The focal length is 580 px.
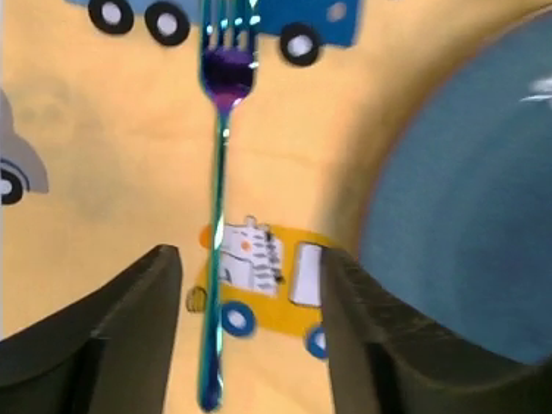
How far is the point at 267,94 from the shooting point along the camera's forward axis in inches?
9.25

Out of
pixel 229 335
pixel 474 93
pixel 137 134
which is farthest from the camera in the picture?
pixel 229 335

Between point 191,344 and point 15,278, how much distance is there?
88 millimetres

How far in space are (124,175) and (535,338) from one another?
0.20m

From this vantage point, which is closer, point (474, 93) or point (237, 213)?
point (474, 93)

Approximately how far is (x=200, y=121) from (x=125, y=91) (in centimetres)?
3.3

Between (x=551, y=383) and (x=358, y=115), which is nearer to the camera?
(x=551, y=383)

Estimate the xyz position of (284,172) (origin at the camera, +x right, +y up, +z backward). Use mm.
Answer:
(3, 15, -245)

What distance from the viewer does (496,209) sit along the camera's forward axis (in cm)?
24.4

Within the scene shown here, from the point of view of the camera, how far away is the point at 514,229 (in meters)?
0.25

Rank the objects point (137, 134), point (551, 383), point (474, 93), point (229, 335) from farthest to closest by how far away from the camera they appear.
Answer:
point (229, 335)
point (137, 134)
point (474, 93)
point (551, 383)

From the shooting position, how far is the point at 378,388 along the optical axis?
0.08 metres

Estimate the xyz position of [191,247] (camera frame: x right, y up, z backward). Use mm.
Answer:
(-38, -18, -256)

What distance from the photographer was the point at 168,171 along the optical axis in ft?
0.81

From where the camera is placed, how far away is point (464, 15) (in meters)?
0.23

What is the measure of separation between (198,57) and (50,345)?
6.65 inches

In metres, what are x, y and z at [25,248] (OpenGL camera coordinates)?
(-0.115, -0.019, -0.262)

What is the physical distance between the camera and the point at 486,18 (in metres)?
0.23

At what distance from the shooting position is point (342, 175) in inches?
9.64

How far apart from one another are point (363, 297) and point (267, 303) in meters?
0.16

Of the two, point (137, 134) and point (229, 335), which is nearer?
point (137, 134)

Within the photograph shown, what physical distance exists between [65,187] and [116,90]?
5.0 cm

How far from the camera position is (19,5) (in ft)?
0.75
